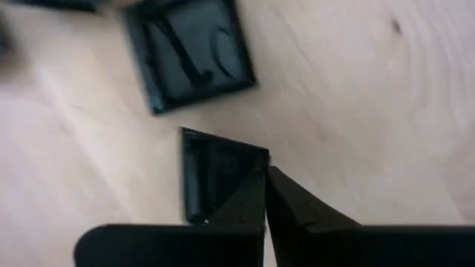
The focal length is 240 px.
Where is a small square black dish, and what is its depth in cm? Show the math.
Position in the image: (190, 50)
Edges: (137, 61), (241, 31)
Span in pixels = √((241 - 137)² + (61 - 31)²) = 108 px
Real span ≈ 6.6 cm
Depth = focal length × real span / span in pixels = 240 × 6.6 / 108 = 14.7 cm
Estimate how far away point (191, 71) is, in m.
0.143
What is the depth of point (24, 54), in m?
0.163
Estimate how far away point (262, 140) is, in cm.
14.7
